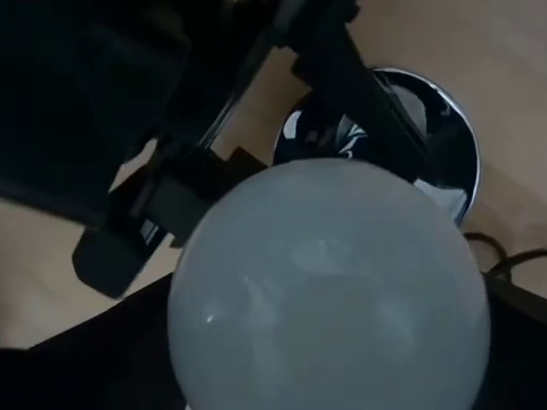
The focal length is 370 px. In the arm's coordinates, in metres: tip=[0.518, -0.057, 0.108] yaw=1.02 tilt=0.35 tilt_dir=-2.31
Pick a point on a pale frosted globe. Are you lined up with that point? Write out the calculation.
Pale frosted globe: pixel (331, 289)
Where the gripper would land: (326, 272)
Gap right in the image ≈ 0.011 m
Gap up in the image ≈ 0.018 m (measured in the arm's xy plane; from this camera angle, the point appears below the landing spot)
Image right, in the arm's axes = (cos(yaw), sin(yaw)) = (cos(1.02), sin(1.02)) = (0.523, 0.852)
Image up, in the arm's axes = (-sin(yaw), cos(yaw)) = (-0.852, 0.523)
Move = gap right * image right + gap up * image up = 0.011 * (0.523, 0.852) + 0.018 * (-0.852, 0.523) = (-0.010, 0.019) m
Target = tip + move = (0.518, -0.057) + (-0.010, 0.019) = (0.508, -0.038) m
Distance to move = sqrt((-0.010)^2 + 0.019^2) = 0.021 m
Lined up (within 0.02 m)? 0.021 >= 0.02, so no
